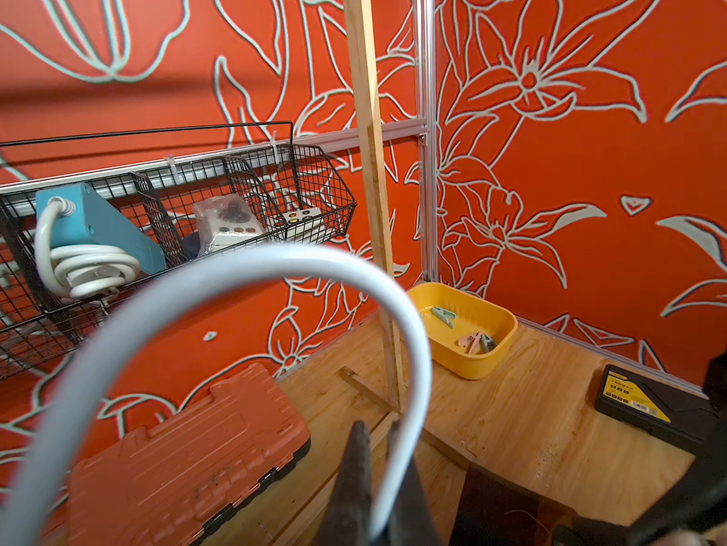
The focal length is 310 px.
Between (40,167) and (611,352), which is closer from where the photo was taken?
(40,167)

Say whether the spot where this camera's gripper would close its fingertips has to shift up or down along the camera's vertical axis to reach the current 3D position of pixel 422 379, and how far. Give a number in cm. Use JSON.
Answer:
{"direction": "up", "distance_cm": 2.6}

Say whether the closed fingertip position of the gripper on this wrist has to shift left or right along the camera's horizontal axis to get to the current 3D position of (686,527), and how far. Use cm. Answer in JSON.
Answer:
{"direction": "right", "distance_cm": 11.7}

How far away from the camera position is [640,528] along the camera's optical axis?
0.117 metres

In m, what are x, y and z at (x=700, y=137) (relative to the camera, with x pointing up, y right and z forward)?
(0.189, 0.502, 0.416)

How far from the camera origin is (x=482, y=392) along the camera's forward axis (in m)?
0.524

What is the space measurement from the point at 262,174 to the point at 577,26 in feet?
1.878

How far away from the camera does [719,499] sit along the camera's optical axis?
107 mm

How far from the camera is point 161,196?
425 millimetres

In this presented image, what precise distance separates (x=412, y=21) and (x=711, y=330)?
2.605ft

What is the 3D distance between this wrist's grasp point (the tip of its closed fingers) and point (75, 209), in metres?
0.308

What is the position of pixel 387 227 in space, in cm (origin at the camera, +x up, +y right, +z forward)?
(5.0, 2.9, 35.2)

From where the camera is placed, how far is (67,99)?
357 millimetres

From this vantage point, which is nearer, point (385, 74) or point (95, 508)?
point (95, 508)

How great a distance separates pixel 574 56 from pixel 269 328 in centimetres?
71.7

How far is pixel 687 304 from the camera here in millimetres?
497

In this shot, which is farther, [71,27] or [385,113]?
[385,113]

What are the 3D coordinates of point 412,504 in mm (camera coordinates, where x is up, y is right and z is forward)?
(-46, 11, 66)

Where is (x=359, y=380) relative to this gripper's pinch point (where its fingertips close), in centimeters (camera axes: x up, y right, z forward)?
(-13.3, -1.2, 46.4)

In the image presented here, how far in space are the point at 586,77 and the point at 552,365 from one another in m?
0.480

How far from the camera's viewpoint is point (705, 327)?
48.9 cm

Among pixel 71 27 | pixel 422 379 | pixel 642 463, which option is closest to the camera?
pixel 422 379

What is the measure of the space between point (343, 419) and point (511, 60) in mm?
696

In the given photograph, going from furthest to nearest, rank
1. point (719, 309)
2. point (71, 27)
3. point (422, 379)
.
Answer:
1. point (719, 309)
2. point (71, 27)
3. point (422, 379)

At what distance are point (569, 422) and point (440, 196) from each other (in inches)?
21.67

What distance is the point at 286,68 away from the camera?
1.644 feet

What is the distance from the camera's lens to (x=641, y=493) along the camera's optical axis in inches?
14.40
